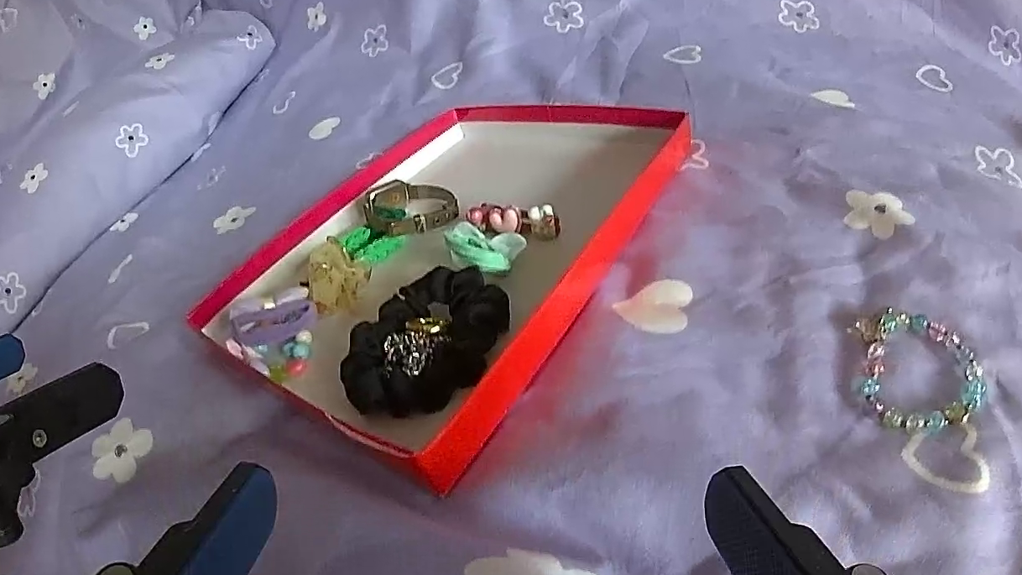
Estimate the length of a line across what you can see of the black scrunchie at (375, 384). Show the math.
Actual size ≈ 8.3 cm
Edge pixels: (353, 404), (499, 287)
Size in pixels = sqrt((499 - 353)^2 + (404 - 287)^2) = 187 px
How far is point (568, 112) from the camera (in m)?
0.37
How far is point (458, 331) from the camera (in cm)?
22.5
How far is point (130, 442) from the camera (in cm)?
22.8
